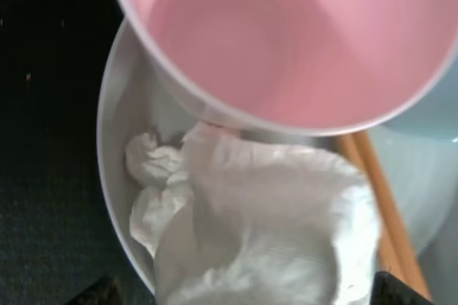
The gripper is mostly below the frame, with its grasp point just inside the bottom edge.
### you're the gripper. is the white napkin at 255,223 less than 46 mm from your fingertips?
yep

